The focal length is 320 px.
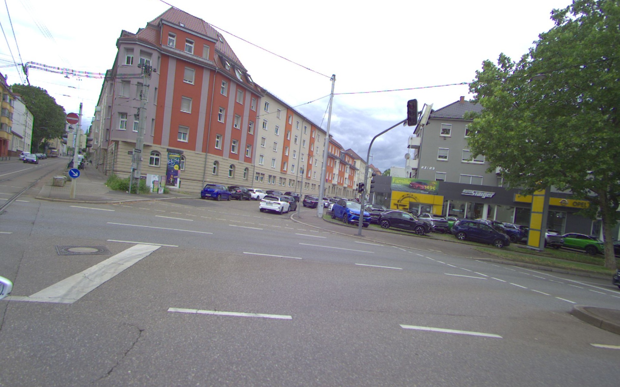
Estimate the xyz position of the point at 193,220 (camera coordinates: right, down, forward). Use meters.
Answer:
(-5.11, 0.76, 13.82)

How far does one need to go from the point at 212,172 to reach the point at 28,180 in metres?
18.7

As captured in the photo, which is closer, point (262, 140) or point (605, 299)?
point (605, 299)

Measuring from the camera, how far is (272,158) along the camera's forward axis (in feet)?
175

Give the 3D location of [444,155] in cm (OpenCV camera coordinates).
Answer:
(1594, -538, 3824)

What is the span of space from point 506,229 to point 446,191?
28.9 feet

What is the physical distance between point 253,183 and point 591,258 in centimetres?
3945

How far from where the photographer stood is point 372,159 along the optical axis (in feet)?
61.3

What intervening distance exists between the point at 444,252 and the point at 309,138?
172 ft

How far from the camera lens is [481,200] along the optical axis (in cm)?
3354

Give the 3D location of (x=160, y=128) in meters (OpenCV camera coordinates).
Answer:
(-16.93, -7.95, 35.82)

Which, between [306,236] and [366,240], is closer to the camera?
[306,236]

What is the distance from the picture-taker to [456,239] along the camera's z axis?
81.8ft

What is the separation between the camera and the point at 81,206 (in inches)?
500

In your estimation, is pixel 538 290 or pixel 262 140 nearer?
pixel 538 290

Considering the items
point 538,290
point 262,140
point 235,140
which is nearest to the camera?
point 538,290

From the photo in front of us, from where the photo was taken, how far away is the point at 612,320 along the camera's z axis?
5.90 metres

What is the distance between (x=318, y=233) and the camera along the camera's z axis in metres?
17.0

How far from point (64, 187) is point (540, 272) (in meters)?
27.6

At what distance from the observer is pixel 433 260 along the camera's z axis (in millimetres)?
13264

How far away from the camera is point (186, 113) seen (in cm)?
3727

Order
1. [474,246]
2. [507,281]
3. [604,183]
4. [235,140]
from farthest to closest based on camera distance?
1. [235,140]
2. [474,246]
3. [604,183]
4. [507,281]

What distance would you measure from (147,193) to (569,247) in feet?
115
